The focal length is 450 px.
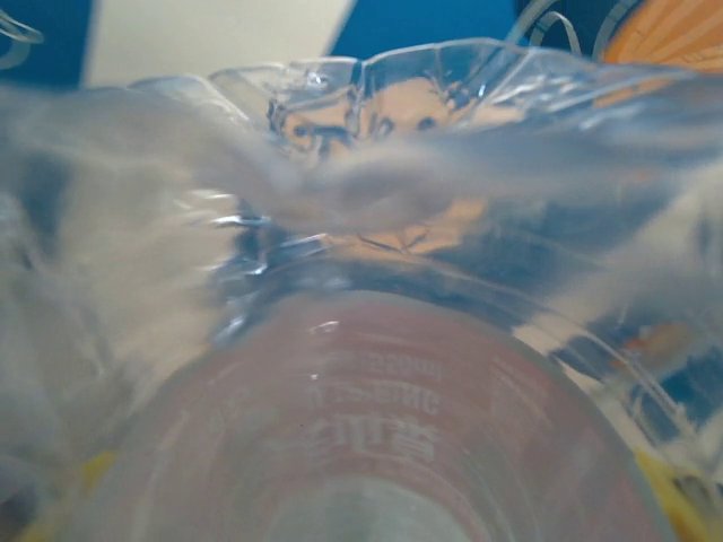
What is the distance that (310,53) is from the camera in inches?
10.98

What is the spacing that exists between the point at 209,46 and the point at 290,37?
49mm

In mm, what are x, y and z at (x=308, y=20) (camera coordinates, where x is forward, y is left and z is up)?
(265, 32, 150)

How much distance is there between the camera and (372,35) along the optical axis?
0.917 ft

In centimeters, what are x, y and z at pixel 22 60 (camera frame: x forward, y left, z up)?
(24.5, 18.9, 11.7)

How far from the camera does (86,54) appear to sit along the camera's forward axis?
25.0cm

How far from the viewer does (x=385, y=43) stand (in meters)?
0.286

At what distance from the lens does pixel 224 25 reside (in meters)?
0.256

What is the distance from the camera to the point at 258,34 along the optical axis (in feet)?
0.865

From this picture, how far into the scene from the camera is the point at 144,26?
0.811 ft

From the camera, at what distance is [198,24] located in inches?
9.94

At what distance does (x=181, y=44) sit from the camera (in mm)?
258

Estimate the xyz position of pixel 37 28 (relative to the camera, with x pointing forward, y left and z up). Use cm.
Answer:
(23.7, 17.5, 13.0)
